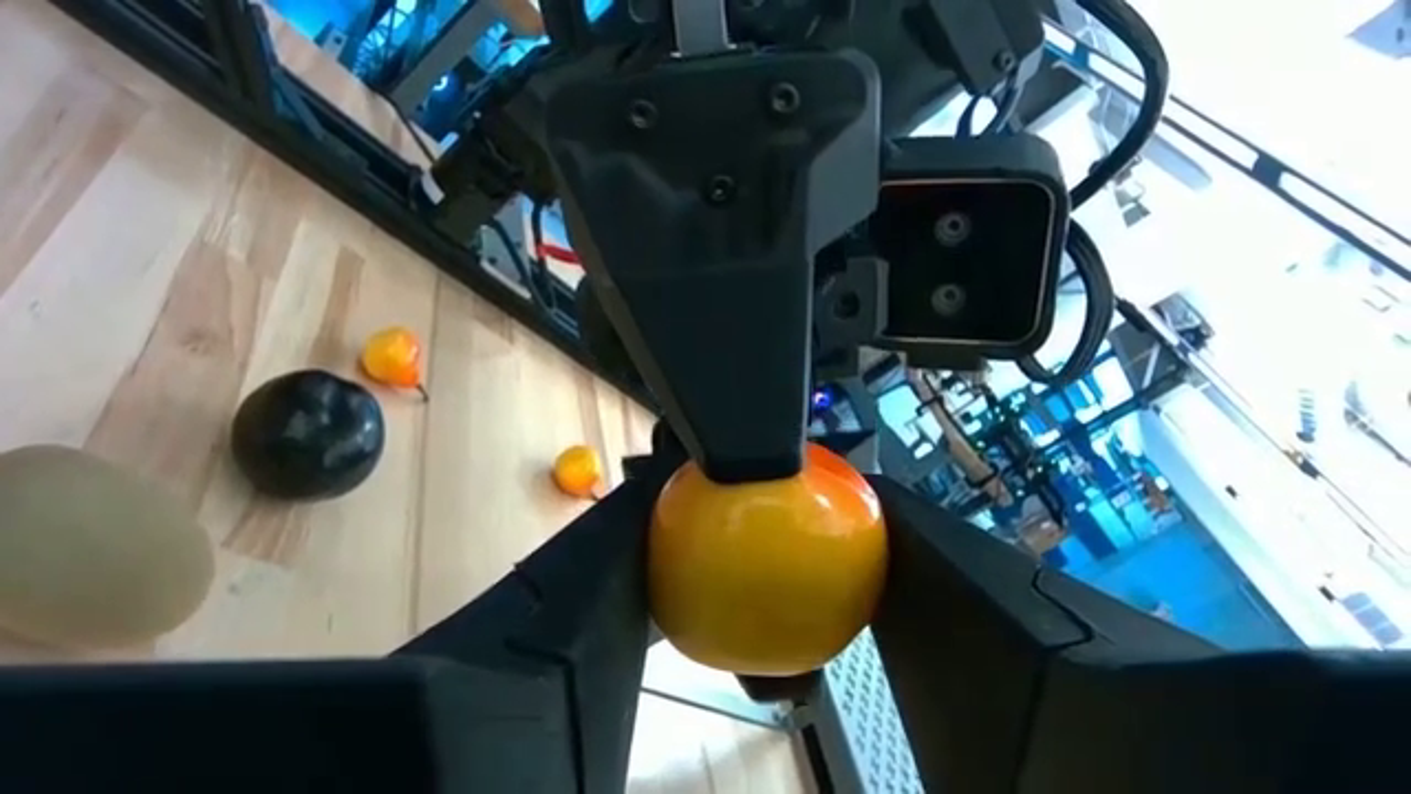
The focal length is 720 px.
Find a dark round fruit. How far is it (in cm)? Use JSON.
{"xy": [305, 431], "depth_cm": 29.6}
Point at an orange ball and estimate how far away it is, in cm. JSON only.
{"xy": [766, 550], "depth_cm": 8.4}
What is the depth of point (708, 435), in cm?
8.8
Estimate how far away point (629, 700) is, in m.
0.086
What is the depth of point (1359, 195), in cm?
265.7
